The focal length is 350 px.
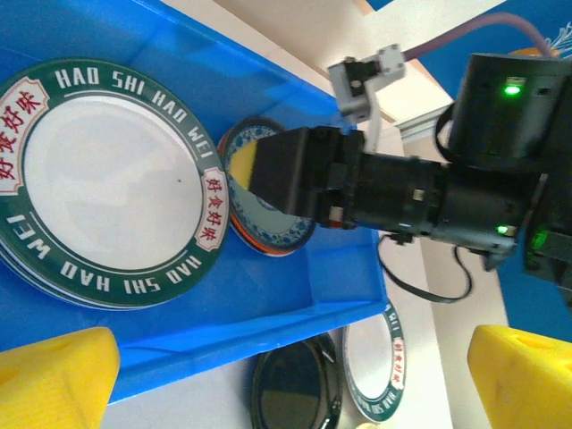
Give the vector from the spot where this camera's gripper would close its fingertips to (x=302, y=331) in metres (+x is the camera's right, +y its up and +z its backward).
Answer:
(0.011, -0.055, -0.176)

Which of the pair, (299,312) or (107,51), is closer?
(107,51)

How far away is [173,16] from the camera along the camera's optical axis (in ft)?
0.786

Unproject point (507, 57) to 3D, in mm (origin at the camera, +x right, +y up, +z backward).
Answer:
(119, 84, -188)

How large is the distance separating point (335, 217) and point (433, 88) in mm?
602

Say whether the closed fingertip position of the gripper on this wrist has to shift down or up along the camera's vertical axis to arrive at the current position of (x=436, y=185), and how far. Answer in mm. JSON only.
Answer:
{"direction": "up", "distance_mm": 53}

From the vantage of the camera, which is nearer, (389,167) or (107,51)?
(389,167)

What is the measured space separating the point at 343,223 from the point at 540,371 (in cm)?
17.1

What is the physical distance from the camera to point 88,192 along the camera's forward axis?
0.233 meters

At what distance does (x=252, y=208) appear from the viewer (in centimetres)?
36.5

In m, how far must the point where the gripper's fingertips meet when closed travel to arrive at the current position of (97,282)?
0.174

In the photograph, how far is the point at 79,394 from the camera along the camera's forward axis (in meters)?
0.079

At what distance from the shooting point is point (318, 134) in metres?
0.230

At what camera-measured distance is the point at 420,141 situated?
0.855m

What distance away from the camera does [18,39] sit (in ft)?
0.746

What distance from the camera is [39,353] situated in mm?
76

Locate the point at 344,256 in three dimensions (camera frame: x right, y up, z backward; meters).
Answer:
(0.068, -0.050, -0.412)

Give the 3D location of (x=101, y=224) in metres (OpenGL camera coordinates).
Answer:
(-0.125, -0.007, -0.235)

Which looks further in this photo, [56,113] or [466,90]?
[56,113]

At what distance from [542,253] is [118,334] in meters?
0.281

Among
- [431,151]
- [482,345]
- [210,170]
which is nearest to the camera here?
[482,345]

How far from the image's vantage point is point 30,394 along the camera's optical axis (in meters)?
0.065

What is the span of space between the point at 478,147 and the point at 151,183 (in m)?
0.230

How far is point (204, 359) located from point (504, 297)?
713 mm

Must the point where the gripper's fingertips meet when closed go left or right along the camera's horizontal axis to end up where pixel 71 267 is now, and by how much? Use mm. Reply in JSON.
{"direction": "left", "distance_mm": 132}

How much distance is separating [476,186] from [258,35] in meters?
0.383

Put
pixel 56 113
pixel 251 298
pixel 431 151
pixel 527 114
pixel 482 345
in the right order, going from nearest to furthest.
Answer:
pixel 482 345 → pixel 527 114 → pixel 56 113 → pixel 251 298 → pixel 431 151
